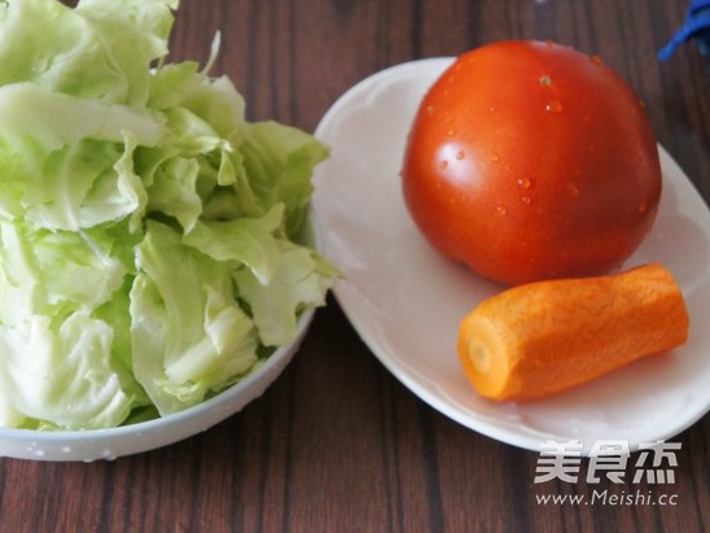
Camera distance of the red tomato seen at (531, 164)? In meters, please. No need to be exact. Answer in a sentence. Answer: The camera sees the red tomato seen at (531, 164) at a depth of 0.44 m.
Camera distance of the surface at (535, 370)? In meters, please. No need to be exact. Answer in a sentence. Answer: The camera sees the surface at (535, 370) at a depth of 0.43 m.
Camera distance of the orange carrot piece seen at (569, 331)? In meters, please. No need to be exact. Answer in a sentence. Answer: The camera sees the orange carrot piece seen at (569, 331) at a depth of 0.43 m.
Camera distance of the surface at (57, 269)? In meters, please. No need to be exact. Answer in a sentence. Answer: The camera sees the surface at (57, 269) at a depth of 0.39 m.
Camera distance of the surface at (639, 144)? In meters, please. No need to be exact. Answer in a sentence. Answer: The camera sees the surface at (639, 144) at a depth of 0.45 m.
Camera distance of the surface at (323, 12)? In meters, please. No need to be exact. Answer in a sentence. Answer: The camera sees the surface at (323, 12) at a depth of 0.57 m.
